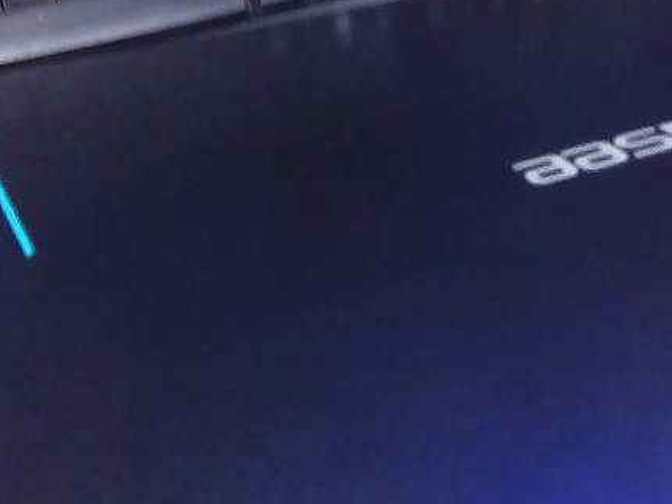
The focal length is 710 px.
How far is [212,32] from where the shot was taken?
278 millimetres

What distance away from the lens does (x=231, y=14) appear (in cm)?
27.7

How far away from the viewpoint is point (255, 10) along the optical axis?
279mm

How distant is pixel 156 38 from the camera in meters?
0.273

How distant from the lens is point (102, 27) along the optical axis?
27.1 cm
